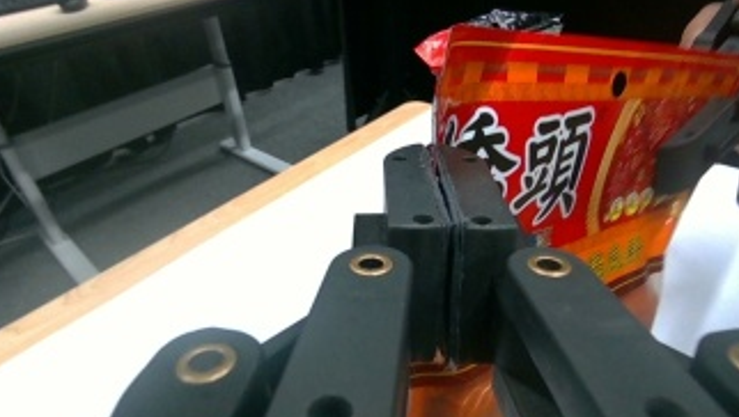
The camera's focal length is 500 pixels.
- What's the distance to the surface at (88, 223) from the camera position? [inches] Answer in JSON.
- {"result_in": 71.3}
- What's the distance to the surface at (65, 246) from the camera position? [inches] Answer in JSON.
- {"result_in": 65.5}
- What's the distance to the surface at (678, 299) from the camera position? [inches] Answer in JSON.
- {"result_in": 16.5}
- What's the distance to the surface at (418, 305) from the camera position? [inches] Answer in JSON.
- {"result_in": 3.4}
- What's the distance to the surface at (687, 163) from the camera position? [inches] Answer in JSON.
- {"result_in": 7.1}
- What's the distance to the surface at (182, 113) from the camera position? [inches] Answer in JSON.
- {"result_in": 74.3}
